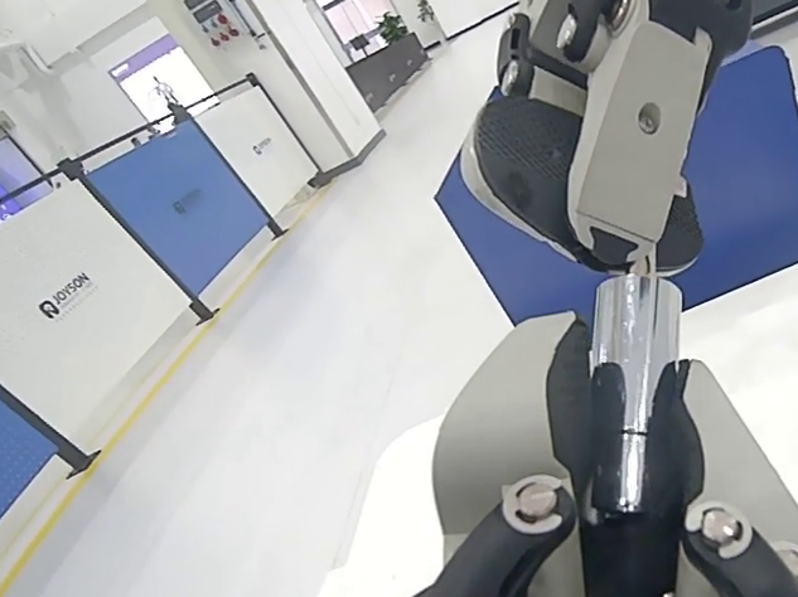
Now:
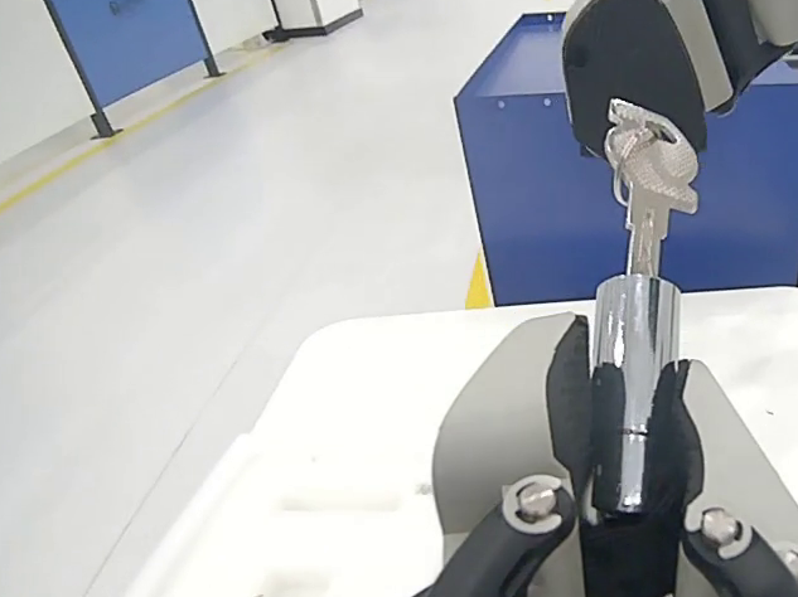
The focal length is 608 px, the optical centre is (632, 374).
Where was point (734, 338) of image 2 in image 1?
[771, 328]
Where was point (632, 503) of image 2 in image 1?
moved
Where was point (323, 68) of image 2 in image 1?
[366, 193]
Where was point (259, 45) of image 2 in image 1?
[308, 194]
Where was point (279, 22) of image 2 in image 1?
[318, 167]
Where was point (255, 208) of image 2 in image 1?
[342, 339]
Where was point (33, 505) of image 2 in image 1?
out of view
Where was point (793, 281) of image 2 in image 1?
out of view
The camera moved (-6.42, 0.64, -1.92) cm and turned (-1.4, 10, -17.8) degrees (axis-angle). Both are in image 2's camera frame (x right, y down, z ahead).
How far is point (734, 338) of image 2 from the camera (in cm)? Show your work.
Match in image 1: (771, 328)
Lens distortion: small
With the camera's turn undone = (771, 328) rotated by (1.4, -10, 17.8) degrees = (674, 342)
Parallax in x = 674 - 734 = -60 px
Pixels from centre = 674 - 632 = 42 px
Depth = (focal length * move right - pixels from centre * move ahead) / parallax = (608 * (-6.42) - 42 * (-1.92)) / (-60) = (-3903.36 - (-80.64)) / (-60) = -3822.72 / (-60) = 63.7 cm
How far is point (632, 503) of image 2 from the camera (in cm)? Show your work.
Match in image 1: it moved, so can't triangulate
Depth: about 10.5 cm
